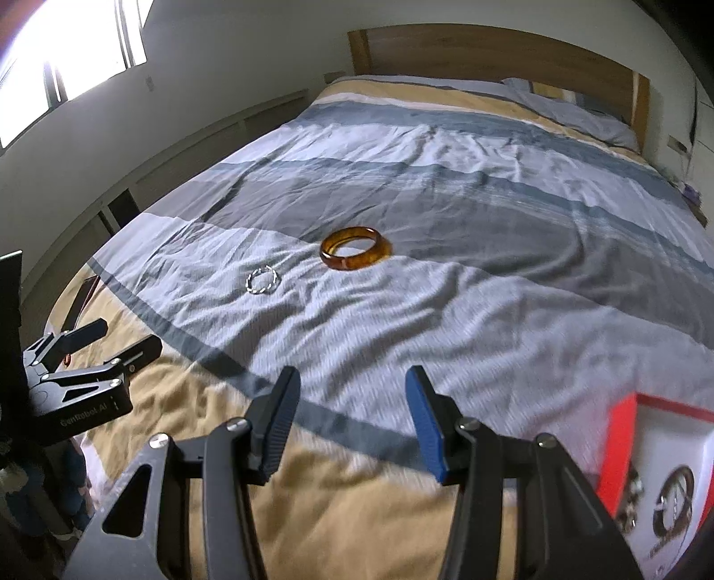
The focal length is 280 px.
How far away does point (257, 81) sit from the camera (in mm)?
1208

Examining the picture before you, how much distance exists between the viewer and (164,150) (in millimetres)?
939

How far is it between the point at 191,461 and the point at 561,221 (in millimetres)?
464

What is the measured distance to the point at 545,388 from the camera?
0.172m

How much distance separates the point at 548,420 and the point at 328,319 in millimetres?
210

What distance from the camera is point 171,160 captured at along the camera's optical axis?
99.7 cm

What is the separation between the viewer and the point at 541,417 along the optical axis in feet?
0.520

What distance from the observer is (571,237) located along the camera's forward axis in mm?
280

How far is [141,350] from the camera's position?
0.146 m

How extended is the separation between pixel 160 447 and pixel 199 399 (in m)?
0.171

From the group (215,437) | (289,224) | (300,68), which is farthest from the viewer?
(300,68)

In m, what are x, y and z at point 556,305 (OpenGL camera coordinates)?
(0.203, -0.005, -0.219)

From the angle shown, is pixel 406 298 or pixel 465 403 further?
pixel 406 298

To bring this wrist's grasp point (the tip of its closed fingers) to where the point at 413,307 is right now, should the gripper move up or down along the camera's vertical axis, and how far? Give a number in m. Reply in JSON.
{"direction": "up", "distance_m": 0.031}

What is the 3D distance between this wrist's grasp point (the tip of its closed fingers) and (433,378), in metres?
0.094

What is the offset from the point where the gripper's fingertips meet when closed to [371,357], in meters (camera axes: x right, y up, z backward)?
(0.014, -0.009, -0.089)

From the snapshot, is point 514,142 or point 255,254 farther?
point 514,142

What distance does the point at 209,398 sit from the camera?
20.8 centimetres

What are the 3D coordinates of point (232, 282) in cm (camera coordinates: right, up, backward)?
(-14.3, 2.1, -30.4)

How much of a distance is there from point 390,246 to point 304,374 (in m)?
0.173

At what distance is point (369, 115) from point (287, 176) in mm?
574

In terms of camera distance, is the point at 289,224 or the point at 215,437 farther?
the point at 289,224

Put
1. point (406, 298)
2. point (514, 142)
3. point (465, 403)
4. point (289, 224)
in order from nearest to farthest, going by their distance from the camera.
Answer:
point (465, 403) < point (406, 298) < point (289, 224) < point (514, 142)

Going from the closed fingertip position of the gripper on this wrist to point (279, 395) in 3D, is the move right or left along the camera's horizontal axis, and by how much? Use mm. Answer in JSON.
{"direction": "left", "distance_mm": 29}

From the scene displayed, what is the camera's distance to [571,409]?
15.5 centimetres

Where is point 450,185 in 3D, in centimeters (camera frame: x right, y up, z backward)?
(15.3, 18.1, -38.6)

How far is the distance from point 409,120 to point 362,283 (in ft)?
2.418
